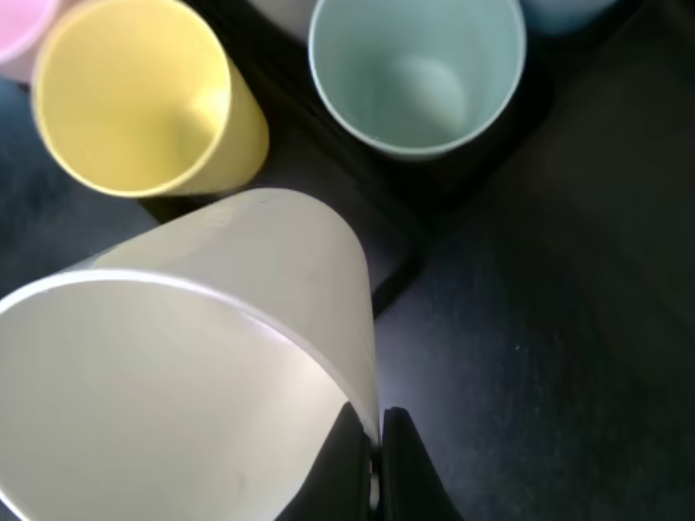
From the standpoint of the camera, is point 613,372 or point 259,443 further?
point 613,372

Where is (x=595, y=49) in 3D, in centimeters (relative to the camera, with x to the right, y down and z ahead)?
(12.9, -10.9, 23.9)

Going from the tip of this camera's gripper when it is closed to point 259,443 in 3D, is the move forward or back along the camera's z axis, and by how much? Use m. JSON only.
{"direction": "forward", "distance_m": 0.027}

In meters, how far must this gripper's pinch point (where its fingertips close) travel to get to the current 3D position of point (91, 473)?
0.061

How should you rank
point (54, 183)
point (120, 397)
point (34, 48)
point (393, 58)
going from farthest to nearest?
point (54, 183) > point (393, 58) > point (34, 48) > point (120, 397)

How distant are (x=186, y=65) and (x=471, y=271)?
0.171m

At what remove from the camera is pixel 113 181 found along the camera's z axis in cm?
18.5

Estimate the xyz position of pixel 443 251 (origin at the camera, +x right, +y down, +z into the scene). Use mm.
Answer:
(52, -5, 254)

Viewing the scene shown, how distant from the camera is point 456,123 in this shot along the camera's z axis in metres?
0.243

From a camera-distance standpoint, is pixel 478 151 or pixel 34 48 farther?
pixel 478 151

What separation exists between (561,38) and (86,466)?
0.268 metres

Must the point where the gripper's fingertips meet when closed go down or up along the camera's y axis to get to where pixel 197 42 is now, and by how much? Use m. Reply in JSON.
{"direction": "up", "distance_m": 0.123}

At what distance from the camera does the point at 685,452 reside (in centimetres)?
24.7

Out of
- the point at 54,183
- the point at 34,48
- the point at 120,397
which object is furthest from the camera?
the point at 54,183

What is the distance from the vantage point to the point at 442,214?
0.828 ft

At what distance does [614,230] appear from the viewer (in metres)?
0.243

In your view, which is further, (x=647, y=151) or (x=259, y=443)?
(x=647, y=151)

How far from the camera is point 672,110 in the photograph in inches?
9.31

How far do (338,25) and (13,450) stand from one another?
0.583ft

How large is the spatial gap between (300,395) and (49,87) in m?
0.143

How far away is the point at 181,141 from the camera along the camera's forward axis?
24.4cm

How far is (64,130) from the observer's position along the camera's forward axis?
17.6 centimetres

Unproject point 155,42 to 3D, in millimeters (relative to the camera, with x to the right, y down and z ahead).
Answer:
(-77, -88, 195)

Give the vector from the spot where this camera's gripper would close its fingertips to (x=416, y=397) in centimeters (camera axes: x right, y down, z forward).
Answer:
(3.3, 4.0, 16.3)

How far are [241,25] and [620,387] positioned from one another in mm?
284

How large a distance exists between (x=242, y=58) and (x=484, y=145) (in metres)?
0.138

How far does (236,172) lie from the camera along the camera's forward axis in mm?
217
